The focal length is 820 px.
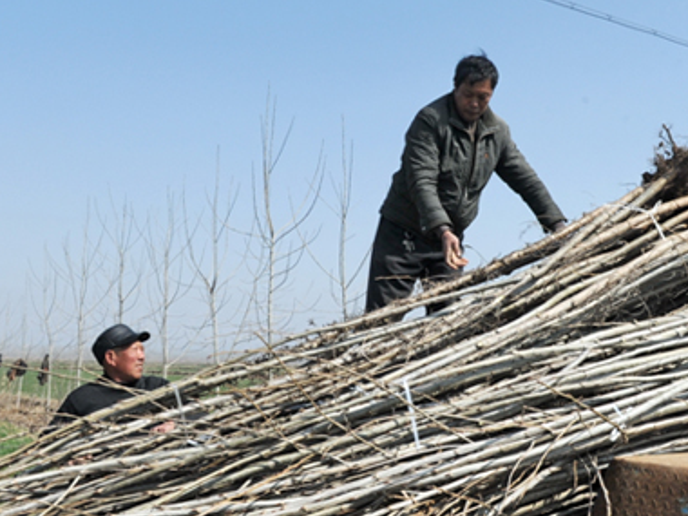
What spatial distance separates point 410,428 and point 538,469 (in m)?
0.33

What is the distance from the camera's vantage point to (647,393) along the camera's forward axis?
6.93ft

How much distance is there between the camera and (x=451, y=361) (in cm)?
219

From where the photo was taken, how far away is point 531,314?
2.38 m

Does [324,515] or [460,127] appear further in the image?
[460,127]

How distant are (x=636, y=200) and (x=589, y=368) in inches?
37.7

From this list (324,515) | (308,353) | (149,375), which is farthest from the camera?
(149,375)

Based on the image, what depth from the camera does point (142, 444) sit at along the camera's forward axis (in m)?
2.05

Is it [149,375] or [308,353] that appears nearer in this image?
[308,353]

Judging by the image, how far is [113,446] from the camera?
6.84 ft

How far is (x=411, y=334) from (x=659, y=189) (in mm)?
1129

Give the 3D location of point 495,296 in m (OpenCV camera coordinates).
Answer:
(0.47, 0.12, 2.55)

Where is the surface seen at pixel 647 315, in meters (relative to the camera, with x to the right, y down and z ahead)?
(0.98, 0.19, 2.58)

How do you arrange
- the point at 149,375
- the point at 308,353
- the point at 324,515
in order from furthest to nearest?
the point at 149,375 > the point at 308,353 > the point at 324,515

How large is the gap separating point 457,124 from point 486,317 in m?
1.48

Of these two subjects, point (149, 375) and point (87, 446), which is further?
point (149, 375)

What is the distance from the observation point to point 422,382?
2092 mm

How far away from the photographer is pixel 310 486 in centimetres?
193

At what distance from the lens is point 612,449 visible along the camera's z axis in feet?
6.86

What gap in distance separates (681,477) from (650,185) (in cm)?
133

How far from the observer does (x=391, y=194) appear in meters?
3.90

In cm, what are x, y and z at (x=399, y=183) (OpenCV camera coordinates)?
(26, -35, 386)

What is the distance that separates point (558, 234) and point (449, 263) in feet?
1.82
